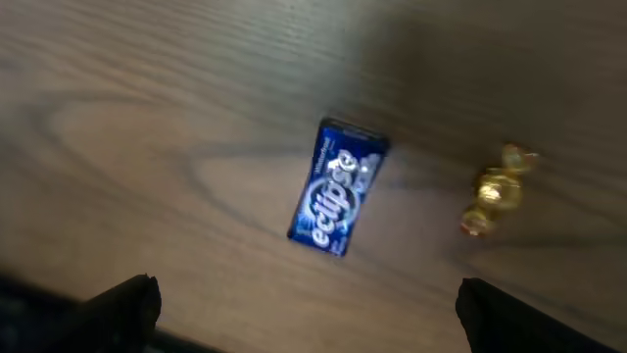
Question: Counting sideways only, which of the blue mint pack or the gold-wrapped candy at (498,189) sits farther from the left side of the frame?
Options: the gold-wrapped candy | the blue mint pack
Answer: the gold-wrapped candy

Question: Would moving the gold-wrapped candy at (498,189) rightward in the camera view bring it horizontally closer to the blue mint pack?
Options: no | yes
Answer: no

